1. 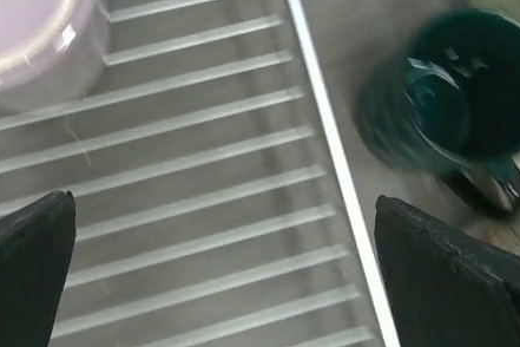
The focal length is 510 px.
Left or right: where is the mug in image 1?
right
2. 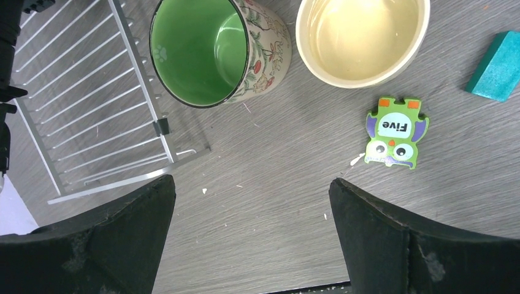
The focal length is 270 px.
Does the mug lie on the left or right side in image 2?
right
